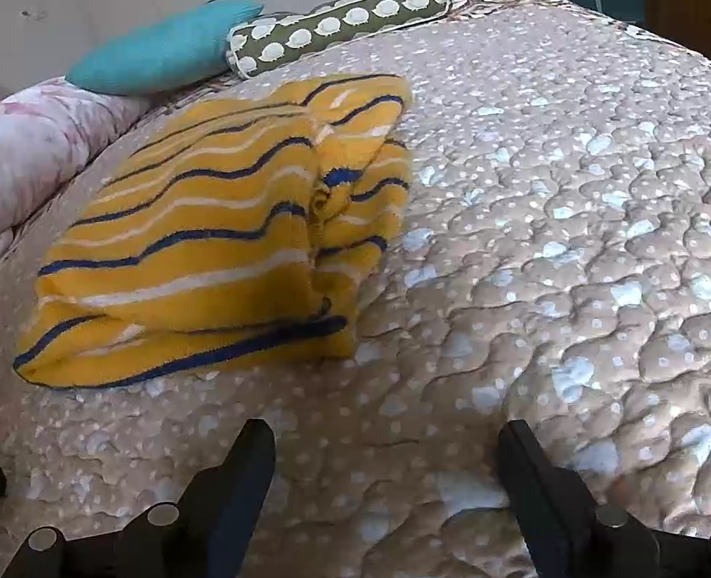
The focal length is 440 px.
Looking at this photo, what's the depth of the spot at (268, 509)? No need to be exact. It's roughly 12 cm from the lens.
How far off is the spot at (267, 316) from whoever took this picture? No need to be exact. The depth is 14 cm.
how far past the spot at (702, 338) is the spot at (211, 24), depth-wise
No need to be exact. Depth difference is 59 cm.
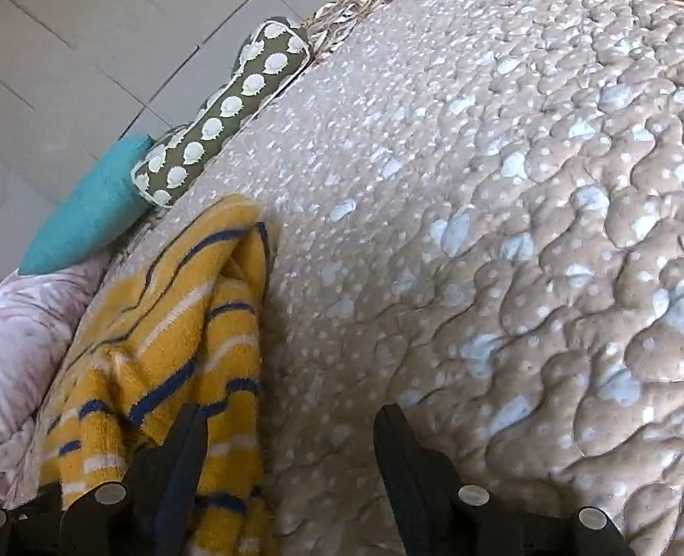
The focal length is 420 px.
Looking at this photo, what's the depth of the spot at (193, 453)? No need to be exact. It's roughly 10 cm from the lens.
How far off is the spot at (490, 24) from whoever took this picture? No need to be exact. The depth is 26 cm.
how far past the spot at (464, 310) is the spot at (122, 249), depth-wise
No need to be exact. Depth difference is 81 cm.
